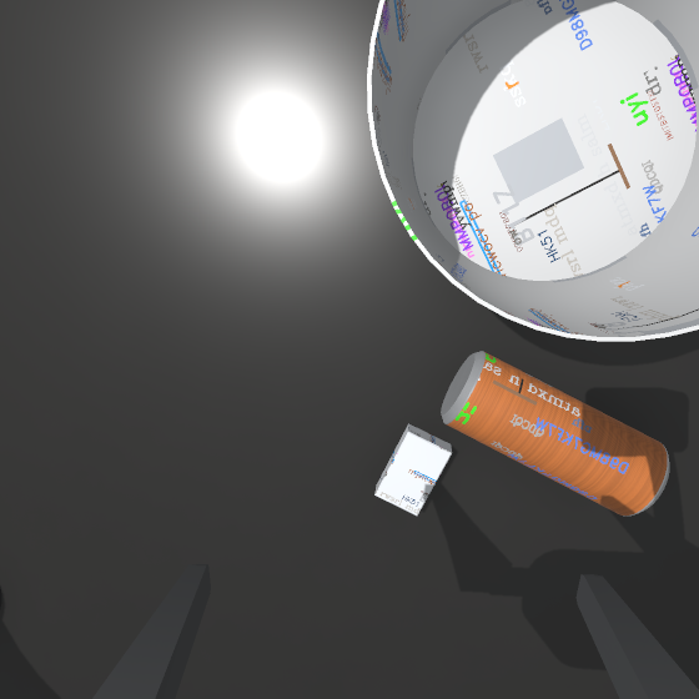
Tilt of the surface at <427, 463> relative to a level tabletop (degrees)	0
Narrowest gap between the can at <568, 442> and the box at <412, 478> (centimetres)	2.0
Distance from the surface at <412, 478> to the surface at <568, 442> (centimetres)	10.7
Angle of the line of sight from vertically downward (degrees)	13
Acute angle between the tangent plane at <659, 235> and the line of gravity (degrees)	14
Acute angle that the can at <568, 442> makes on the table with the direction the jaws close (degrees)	26
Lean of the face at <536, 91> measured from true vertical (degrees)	90
